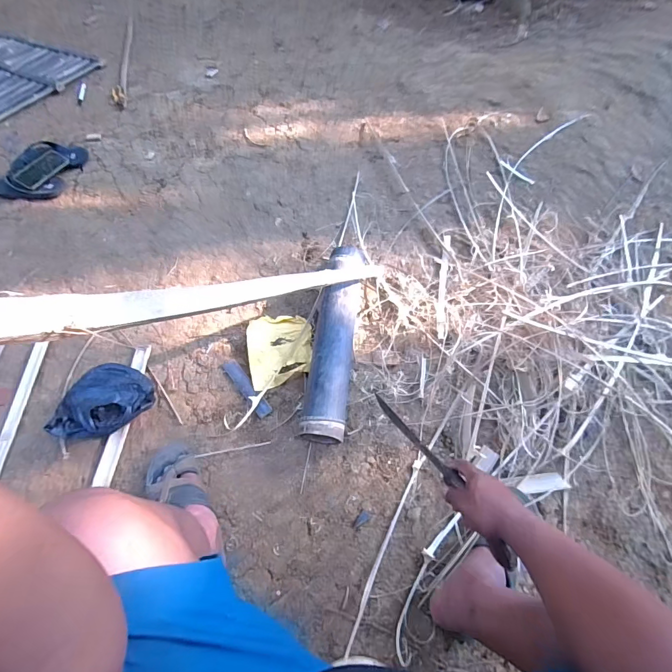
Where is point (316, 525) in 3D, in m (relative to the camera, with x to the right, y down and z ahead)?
(-0.039, 0.378, 0.760)

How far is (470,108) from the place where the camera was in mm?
1421

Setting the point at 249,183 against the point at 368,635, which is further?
the point at 249,183

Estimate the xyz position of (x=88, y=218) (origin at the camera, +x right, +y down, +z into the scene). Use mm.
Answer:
(-767, -364, 1177)

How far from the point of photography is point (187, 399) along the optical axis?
2.912 ft

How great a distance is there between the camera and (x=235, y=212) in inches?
46.50

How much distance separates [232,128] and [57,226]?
685 millimetres

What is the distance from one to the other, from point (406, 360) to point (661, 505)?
1.857 ft

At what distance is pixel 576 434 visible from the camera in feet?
2.594

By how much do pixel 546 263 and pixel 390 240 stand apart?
1.368ft

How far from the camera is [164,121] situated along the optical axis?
144.4cm

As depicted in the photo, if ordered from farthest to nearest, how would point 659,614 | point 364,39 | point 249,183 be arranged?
point 364,39 > point 249,183 > point 659,614

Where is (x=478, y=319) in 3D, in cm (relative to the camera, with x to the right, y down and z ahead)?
(34.3, -4.0, 91.7)

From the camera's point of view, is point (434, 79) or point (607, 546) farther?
point (434, 79)

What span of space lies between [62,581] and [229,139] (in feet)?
4.815

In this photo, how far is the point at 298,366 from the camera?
89.8 cm

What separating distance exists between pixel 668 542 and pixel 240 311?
1024mm

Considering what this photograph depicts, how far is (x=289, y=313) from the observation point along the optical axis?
100.3cm

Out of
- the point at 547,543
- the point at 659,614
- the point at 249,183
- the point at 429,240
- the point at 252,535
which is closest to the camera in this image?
the point at 659,614

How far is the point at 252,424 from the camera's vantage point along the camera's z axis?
85.6cm

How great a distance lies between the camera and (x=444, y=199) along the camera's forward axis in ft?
3.845

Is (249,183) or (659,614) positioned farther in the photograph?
(249,183)

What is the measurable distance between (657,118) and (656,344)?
39.33 inches
